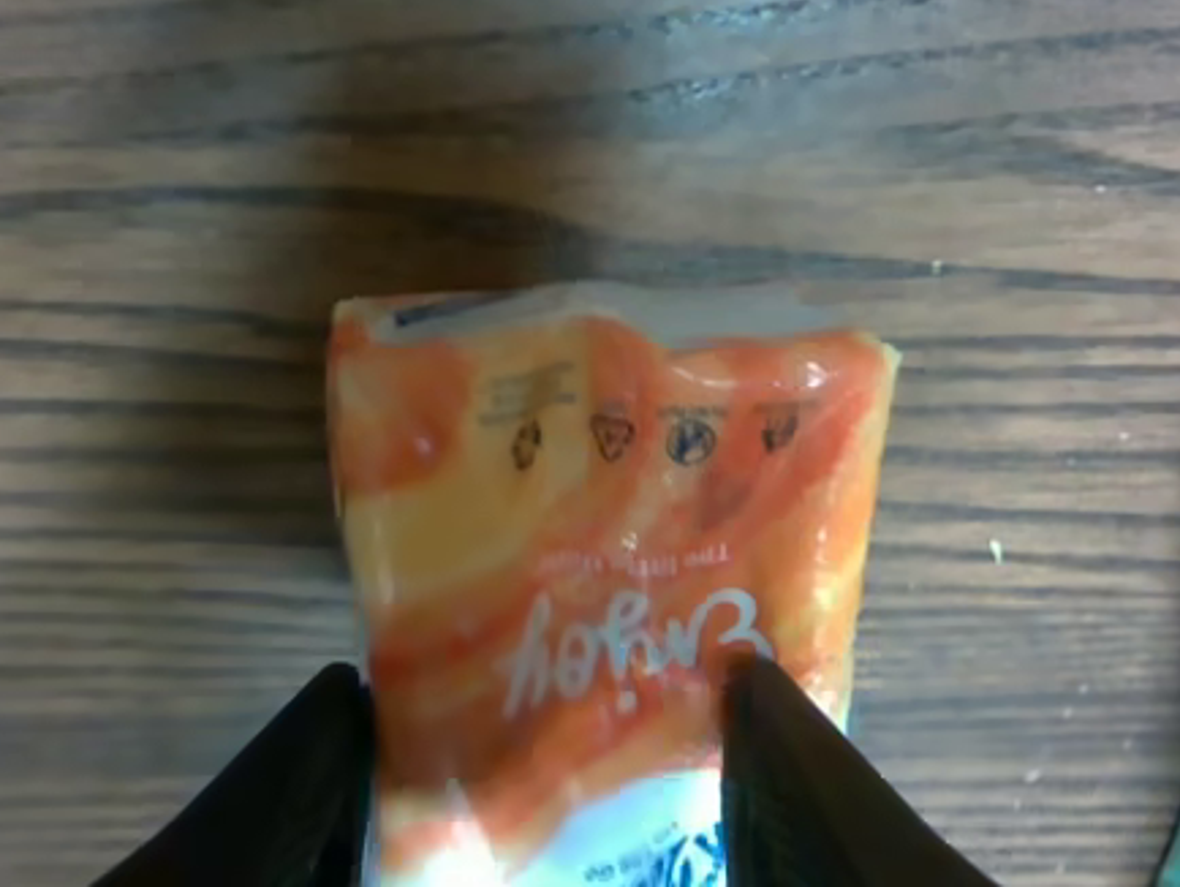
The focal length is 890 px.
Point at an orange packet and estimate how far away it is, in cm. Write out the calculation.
Location: (607, 439)
Endpoints: (354, 584), (860, 584)
Size in pixels = 860 − 354 = 506 px
True size ≈ 5.0 cm
Depth = focal length × true size ÷ size in pixels = 890 × 5.0 ÷ 506 = 8.8 cm
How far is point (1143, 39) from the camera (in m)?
0.09
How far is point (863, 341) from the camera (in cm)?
8.6
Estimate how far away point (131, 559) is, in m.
0.11
